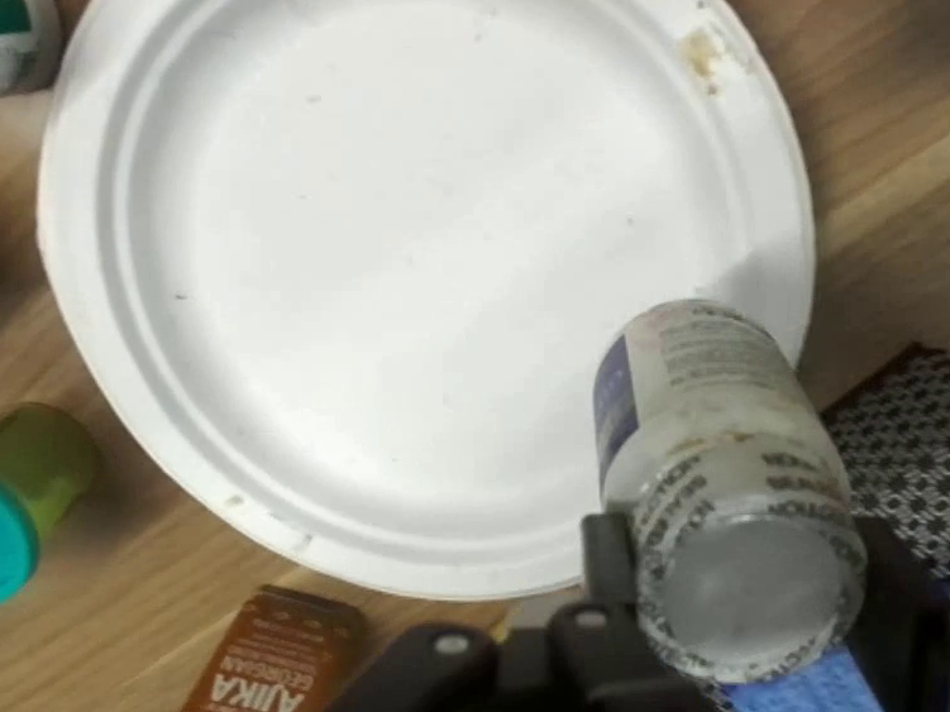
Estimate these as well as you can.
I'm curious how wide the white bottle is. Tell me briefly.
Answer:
Just about 3.8cm.
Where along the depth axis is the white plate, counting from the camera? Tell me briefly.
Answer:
Roughly 27.9cm from the viewpoint.
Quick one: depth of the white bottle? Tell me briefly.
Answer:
Roughly 16.5cm.
